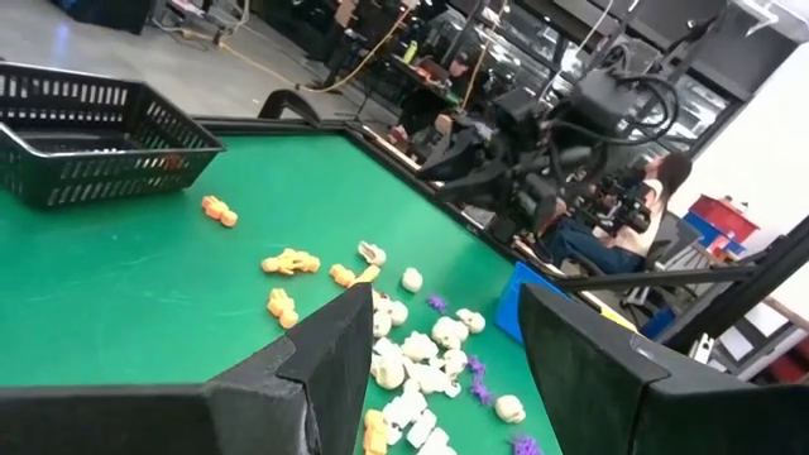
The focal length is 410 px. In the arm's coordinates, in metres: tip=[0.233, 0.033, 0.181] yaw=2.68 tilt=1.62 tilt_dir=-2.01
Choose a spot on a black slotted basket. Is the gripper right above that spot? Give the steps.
Black slotted basket: at (121, 132)
Spot straight below the gripper: below the picture
Gap right in the picture ≈ -0.256 m
Gap up in the picture ≈ 0.305 m
Picture right, in the arm's axes = (cos(yaw), sin(yaw)) = (cos(2.68), sin(2.68)) = (-0.895, 0.445)
Picture up, in the arm's axes = (-sin(yaw), cos(yaw)) = (-0.445, -0.895)
Move = gap right × picture right + gap up × picture up = -0.256 × (-0.895, 0.445) + 0.305 × (-0.445, -0.895) = (0.093, -0.387) m
Goal = tip + move = (0.233, 0.033) + (0.093, -0.387) = (0.326, -0.354) m
Length of the move = √(0.093² + (-0.387)²) = 0.398 m
Lined up (within 0.02 m)? 0.398 ≥ 0.02, so no
